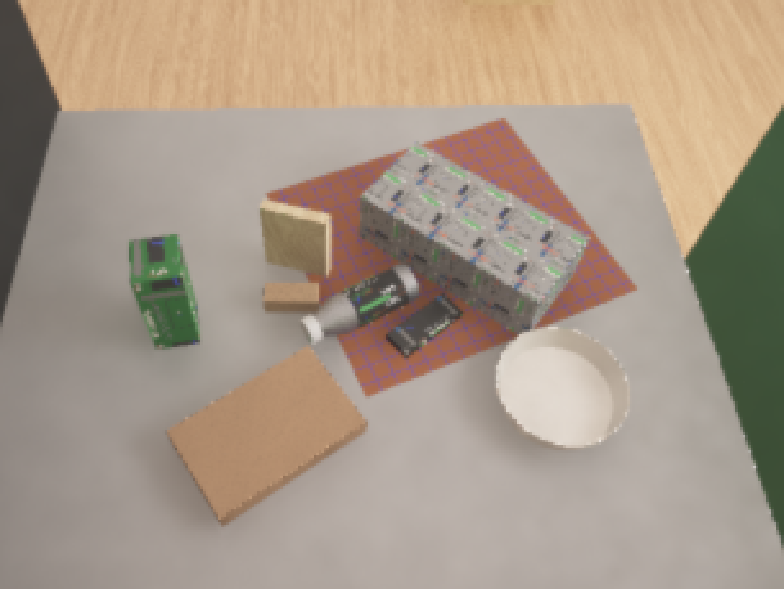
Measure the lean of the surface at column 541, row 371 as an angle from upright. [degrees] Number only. 90
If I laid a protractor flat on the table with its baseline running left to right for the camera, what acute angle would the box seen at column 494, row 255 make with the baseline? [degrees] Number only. 36
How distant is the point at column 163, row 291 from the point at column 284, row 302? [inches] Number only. 6.0
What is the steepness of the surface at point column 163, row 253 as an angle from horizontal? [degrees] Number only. 1
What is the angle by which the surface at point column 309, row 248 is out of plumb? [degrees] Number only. 0
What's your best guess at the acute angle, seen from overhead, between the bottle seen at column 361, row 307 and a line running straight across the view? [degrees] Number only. 32
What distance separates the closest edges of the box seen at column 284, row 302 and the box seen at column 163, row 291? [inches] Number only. 3.0
